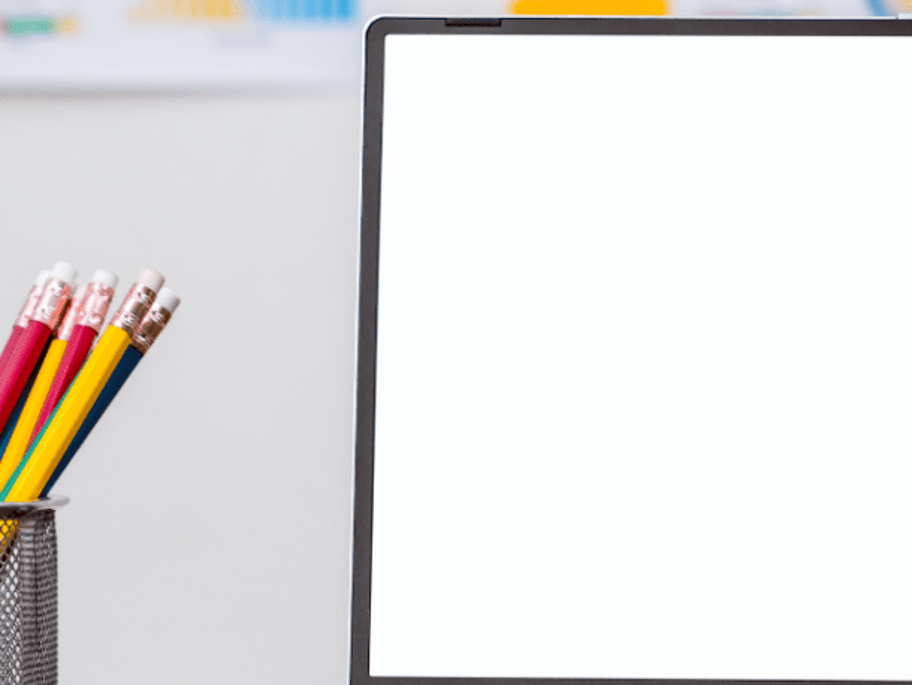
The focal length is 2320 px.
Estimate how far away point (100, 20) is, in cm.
101.8
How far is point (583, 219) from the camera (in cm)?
78.1
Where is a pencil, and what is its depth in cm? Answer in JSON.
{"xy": [81, 394], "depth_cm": 77.7}
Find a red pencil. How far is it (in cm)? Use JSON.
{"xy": [78, 337], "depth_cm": 78.5}
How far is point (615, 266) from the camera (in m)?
0.78
